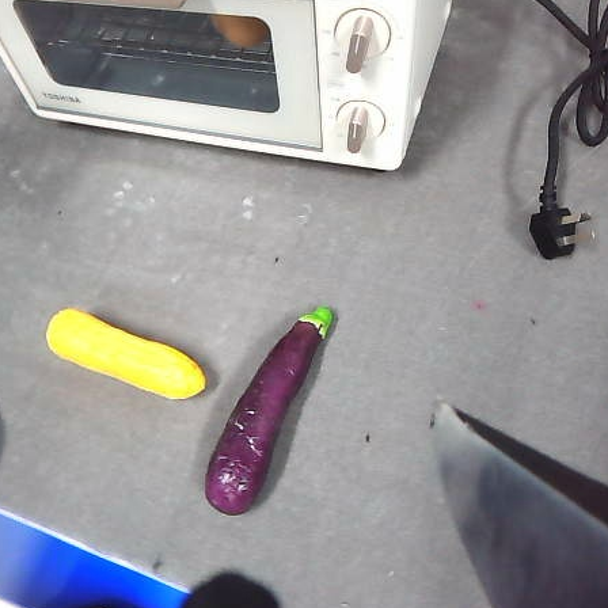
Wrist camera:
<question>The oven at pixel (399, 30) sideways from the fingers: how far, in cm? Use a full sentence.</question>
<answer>The lateral move that lines the hand up with the oven at pixel (399, 30) is 11.4cm right.</answer>
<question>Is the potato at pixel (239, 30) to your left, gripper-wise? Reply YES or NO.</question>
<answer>NO.</answer>
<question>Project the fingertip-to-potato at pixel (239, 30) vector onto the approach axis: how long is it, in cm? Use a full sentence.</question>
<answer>In the gripper's forward direction, the gap from the tips to the potato at pixel (239, 30) measures 35.7cm.</answer>
